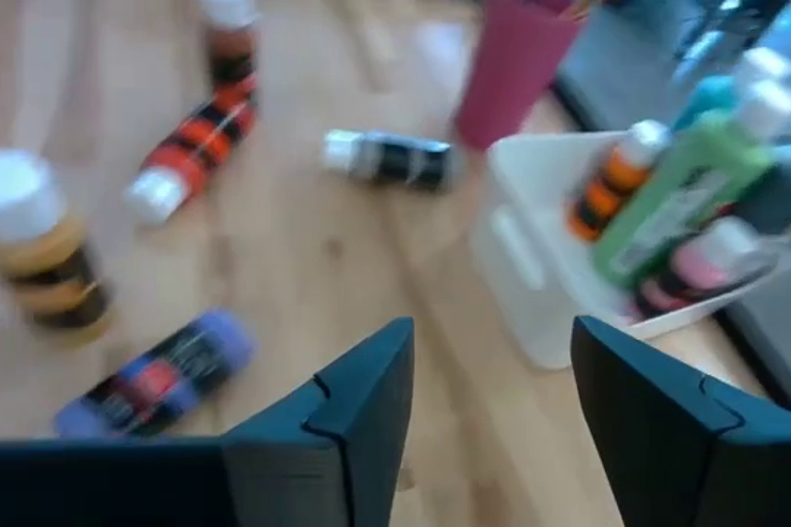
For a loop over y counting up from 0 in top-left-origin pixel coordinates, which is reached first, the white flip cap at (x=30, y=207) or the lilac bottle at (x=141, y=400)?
the white flip cap

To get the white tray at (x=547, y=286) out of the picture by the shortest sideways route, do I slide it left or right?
right

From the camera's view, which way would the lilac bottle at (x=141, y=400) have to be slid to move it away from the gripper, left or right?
left

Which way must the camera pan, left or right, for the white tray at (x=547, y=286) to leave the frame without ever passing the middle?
left

